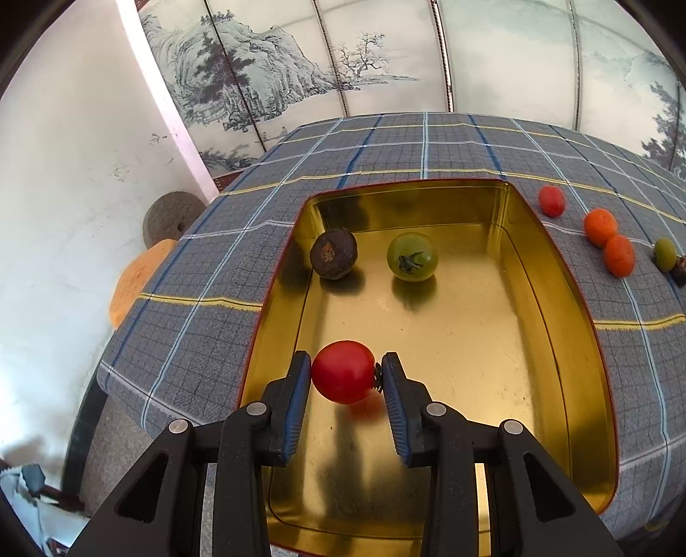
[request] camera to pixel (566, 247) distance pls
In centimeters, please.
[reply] 17.4 cm.
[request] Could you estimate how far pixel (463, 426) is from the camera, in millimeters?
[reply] 64 mm.
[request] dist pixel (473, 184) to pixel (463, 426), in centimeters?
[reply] 18.7 cm.
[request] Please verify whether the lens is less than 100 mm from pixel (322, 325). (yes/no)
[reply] No.
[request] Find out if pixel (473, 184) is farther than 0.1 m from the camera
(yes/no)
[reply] Yes.
